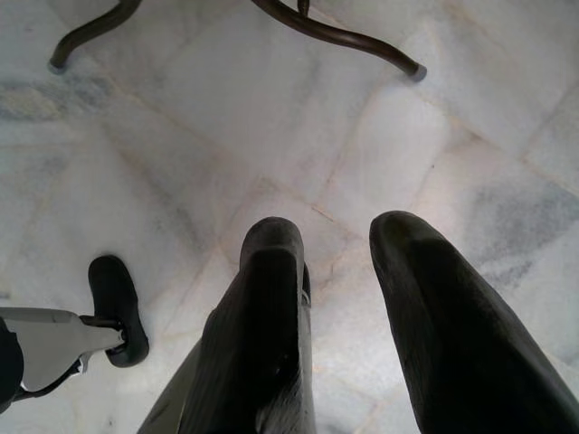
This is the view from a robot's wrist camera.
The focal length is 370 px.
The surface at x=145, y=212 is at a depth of 649 mm.
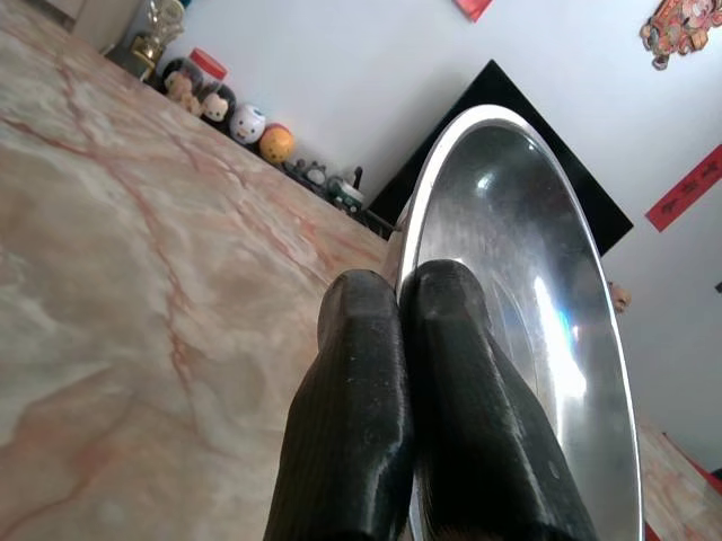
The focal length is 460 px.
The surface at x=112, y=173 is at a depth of 454 mm.
